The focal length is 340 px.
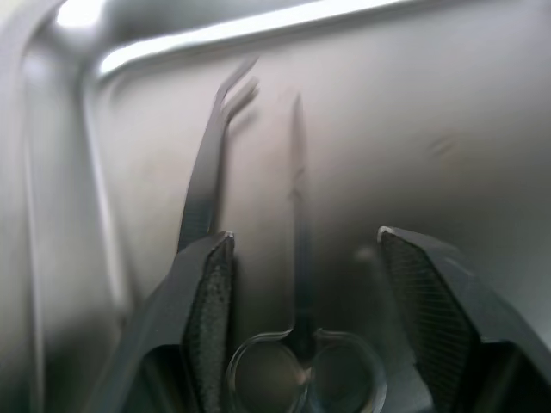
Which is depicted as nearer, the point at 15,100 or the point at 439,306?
the point at 439,306

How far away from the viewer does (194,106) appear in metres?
0.127

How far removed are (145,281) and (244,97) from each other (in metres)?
0.077

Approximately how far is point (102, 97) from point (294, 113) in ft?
0.233

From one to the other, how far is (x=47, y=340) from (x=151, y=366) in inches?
1.61

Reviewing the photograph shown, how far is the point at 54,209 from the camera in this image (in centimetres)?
9.9

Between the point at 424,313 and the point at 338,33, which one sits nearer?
the point at 424,313

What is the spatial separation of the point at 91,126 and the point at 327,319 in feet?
0.335

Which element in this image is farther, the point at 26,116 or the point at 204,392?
the point at 26,116

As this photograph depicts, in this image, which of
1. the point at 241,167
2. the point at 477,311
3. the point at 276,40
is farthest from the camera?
the point at 276,40

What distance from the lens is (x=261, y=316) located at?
3.82 inches

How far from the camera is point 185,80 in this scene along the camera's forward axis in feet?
0.442

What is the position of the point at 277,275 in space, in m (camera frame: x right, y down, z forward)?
(0.000, 0.021, 0.103)

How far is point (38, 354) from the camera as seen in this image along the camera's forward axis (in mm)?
77

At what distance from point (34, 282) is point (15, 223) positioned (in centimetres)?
1.7

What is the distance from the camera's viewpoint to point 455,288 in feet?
0.217

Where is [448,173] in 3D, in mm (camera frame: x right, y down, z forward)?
(63, -12, 122)

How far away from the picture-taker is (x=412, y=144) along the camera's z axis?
0.418ft

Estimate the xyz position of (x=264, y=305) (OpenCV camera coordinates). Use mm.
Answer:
(-3, 29, 99)

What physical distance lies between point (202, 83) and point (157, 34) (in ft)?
0.105

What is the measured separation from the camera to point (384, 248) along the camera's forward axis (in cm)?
9.4

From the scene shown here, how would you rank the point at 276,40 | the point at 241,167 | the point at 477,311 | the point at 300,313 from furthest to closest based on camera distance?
the point at 276,40, the point at 241,167, the point at 300,313, the point at 477,311

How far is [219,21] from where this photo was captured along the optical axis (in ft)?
0.472
